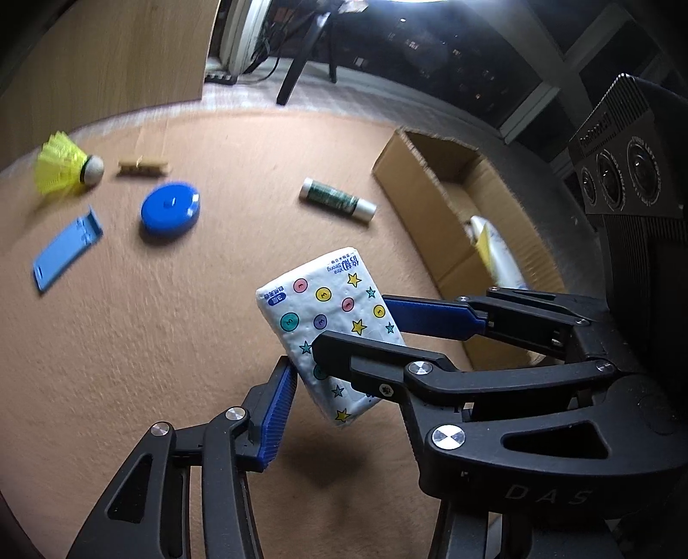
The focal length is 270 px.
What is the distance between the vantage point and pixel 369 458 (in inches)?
6.09

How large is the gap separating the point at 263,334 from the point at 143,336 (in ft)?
0.274

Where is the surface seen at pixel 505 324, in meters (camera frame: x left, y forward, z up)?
(-0.076, 0.109, -0.015)

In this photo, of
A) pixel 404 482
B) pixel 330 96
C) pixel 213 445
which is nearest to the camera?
pixel 213 445

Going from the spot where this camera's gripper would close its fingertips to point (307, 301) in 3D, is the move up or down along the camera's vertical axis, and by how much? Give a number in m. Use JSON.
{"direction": "up", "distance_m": 0.031}

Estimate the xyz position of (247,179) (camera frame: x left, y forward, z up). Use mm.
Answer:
(90, 214, 103)

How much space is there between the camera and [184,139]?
0.680 ft

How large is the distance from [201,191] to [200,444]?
201 millimetres

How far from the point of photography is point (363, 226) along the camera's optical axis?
0.240 meters

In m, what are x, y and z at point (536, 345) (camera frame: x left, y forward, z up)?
(-0.088, 0.097, -0.024)

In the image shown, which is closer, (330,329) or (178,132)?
(330,329)

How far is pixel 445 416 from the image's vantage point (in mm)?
59

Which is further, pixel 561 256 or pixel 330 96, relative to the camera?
pixel 561 256

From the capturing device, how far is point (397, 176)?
24.7cm

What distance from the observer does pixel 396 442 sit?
0.166m

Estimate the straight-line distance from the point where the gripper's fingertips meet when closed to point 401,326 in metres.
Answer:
0.035

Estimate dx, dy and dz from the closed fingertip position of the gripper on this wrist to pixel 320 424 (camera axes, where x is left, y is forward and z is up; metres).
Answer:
(0.016, 0.024, -0.049)

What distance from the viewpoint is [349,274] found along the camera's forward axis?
4.84 inches

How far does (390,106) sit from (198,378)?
0.543 metres

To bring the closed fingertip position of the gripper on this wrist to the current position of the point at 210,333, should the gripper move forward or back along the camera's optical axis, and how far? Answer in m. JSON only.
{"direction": "forward", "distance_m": 0.022}

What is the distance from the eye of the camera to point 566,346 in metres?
0.083

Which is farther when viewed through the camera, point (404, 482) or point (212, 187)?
point (212, 187)

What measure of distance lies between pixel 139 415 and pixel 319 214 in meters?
0.211

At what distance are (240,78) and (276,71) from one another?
8.5 cm

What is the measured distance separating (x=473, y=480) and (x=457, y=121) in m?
0.790

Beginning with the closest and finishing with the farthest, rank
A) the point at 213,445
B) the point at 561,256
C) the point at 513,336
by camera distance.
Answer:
the point at 213,445 < the point at 513,336 < the point at 561,256

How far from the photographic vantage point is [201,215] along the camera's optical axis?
0.600 ft
